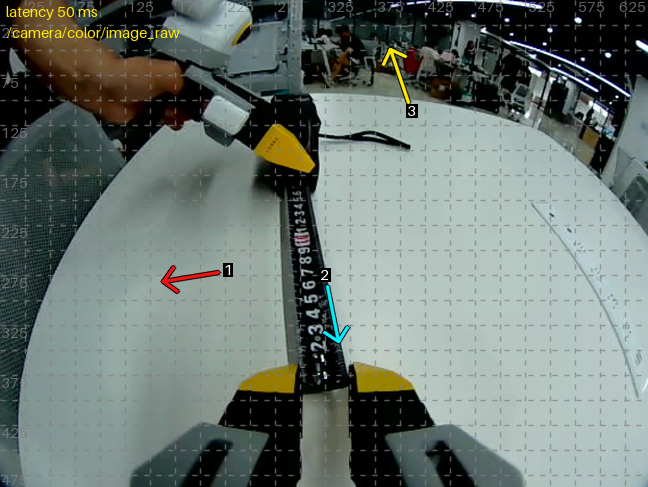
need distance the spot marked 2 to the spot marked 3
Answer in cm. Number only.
585
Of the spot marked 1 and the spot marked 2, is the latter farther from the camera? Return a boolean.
False
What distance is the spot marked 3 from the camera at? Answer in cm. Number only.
414
